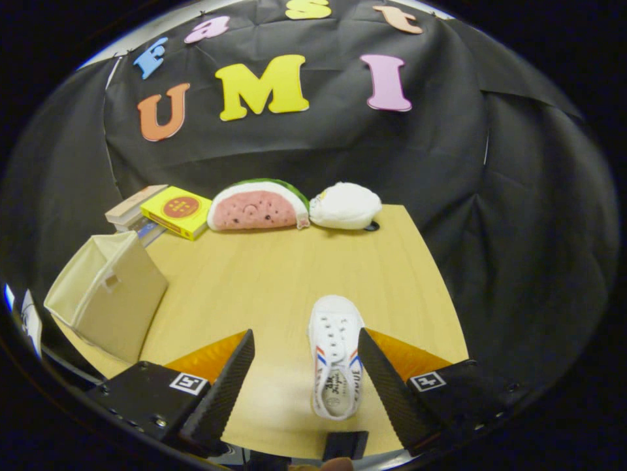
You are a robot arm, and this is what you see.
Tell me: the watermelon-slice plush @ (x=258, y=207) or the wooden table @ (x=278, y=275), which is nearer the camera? The wooden table.
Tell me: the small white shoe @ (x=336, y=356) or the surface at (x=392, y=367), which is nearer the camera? The surface at (x=392, y=367).
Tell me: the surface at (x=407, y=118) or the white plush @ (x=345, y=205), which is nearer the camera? The white plush @ (x=345, y=205).
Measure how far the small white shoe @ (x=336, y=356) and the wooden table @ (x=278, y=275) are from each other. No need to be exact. 25 cm.
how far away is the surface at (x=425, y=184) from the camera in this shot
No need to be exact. 76 cm.
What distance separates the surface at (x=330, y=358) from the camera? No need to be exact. 22 cm.
